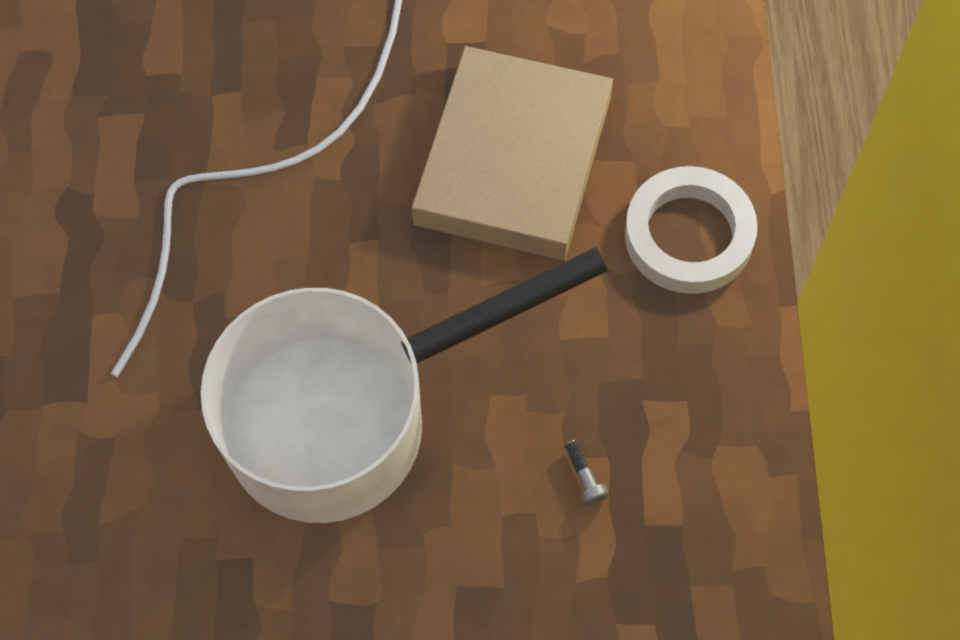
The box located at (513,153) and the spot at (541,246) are 0.1m apart.
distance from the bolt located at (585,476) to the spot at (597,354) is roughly 0.1m
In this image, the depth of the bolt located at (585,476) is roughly 1.2m.
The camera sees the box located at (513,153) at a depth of 1.3m.
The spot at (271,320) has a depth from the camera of 1.3m.
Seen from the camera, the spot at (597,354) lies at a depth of 1.3m.
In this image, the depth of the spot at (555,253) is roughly 1.3m.
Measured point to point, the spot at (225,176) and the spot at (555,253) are 0.3m apart.
